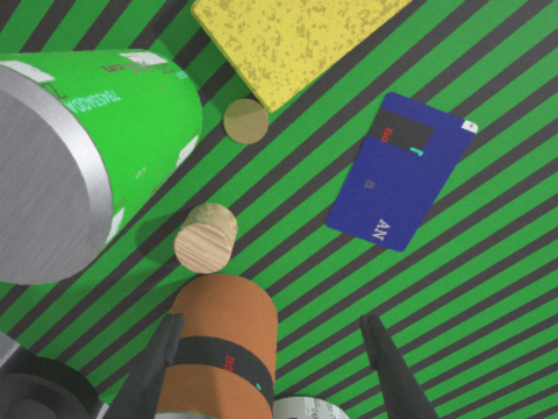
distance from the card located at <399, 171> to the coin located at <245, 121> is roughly 9cm
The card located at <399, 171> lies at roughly 22cm from the camera.
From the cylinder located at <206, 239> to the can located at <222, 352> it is 6cm.
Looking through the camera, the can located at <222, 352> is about 18cm away.
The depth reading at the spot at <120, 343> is 28cm.
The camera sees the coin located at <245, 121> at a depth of 21cm.
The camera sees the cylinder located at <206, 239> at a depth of 20cm.
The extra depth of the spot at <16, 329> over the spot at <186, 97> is 10cm.
